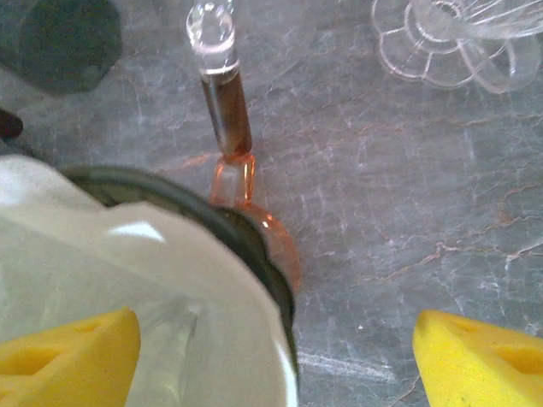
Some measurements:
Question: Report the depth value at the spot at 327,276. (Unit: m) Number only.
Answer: 0.242

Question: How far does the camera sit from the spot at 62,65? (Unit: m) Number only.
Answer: 0.266

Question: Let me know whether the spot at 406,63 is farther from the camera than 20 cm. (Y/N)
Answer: Y

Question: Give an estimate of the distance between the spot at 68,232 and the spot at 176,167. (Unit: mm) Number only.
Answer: 172

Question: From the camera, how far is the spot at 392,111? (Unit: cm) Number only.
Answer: 24.2

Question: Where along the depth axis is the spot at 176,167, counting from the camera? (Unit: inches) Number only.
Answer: 10.1

